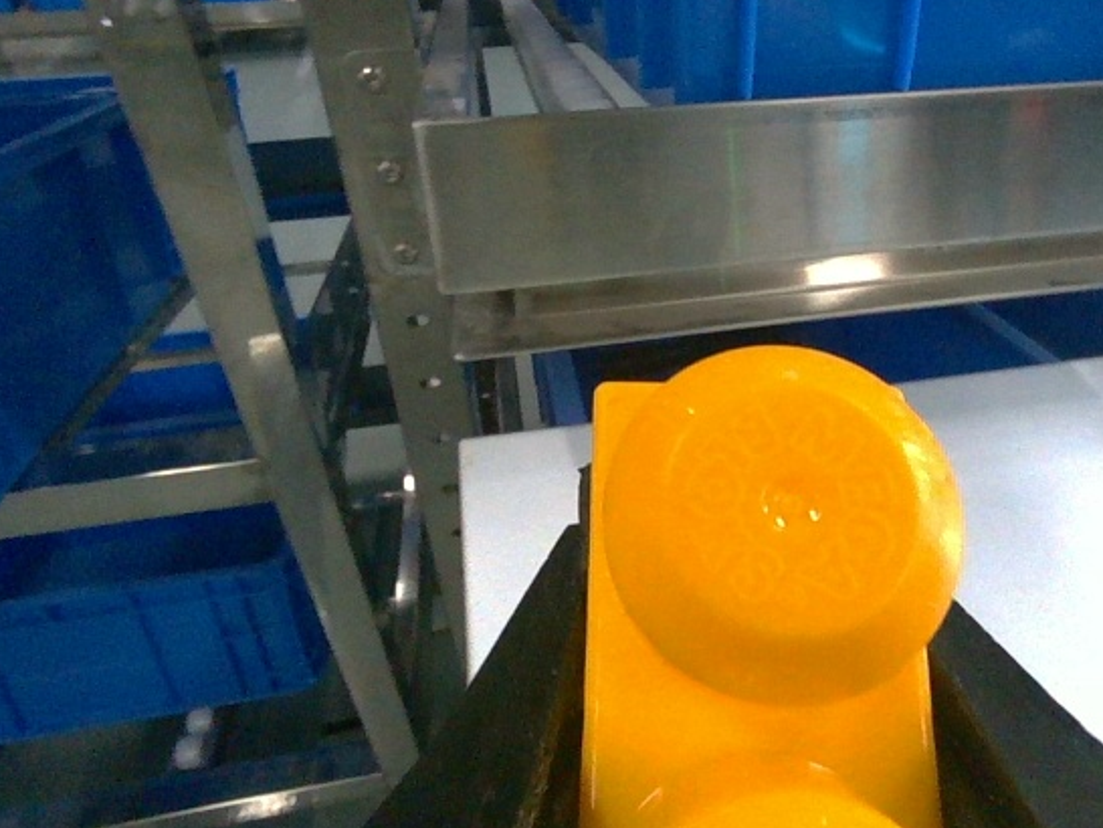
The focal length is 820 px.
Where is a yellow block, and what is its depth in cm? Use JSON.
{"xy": [774, 564], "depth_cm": 6.2}
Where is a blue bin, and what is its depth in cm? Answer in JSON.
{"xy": [154, 618], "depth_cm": 76.0}
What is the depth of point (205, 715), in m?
0.833
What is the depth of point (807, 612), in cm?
6.2
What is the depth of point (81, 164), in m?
0.603
